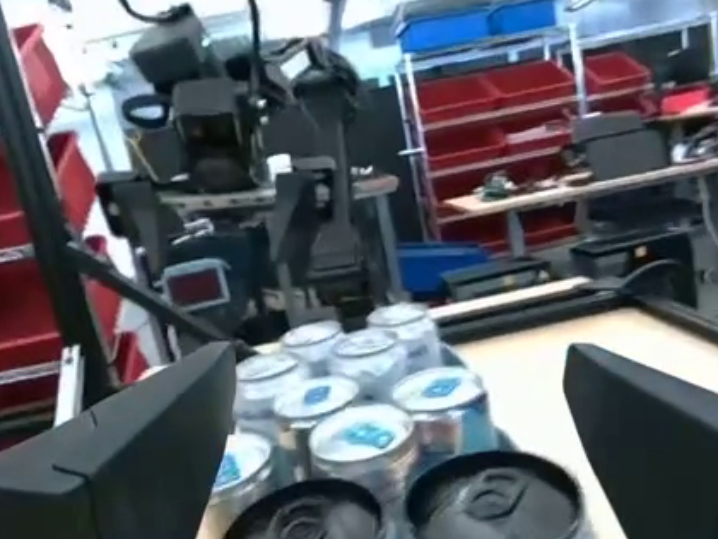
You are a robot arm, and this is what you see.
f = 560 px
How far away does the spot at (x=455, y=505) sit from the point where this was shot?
16.9 cm
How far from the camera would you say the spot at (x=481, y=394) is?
29.0 cm
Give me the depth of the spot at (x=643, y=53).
359.3 cm
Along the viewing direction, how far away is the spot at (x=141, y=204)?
40.4 cm
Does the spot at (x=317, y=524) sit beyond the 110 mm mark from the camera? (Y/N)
Y
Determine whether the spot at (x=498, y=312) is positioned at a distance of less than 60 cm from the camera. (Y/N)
N
